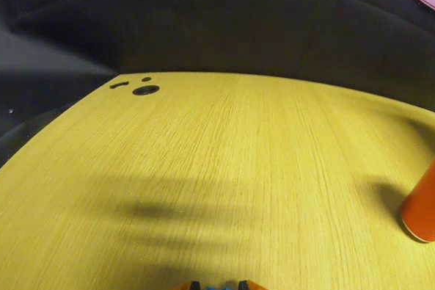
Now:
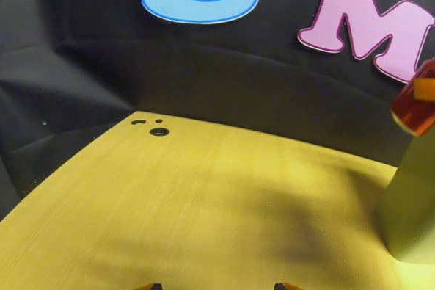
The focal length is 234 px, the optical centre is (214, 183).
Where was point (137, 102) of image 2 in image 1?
[117, 63]
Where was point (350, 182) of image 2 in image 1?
[417, 134]
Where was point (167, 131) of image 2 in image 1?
[156, 87]
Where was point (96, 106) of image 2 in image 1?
[66, 79]
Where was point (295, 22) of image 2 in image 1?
out of view
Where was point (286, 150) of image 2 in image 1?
[325, 99]
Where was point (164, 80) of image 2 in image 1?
[144, 27]
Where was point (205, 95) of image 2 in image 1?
[202, 36]
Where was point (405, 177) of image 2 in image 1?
out of view
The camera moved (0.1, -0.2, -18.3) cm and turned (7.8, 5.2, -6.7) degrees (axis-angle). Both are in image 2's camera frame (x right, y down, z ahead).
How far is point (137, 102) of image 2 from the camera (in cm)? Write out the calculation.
In image 1: (117, 63)
Lens distortion: too large to triangulate
Estimated depth ≈ 64.8 cm
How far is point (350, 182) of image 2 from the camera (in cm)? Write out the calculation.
In image 1: (417, 134)
Lens distortion: too large to triangulate
Estimated depth ≈ 53.5 cm
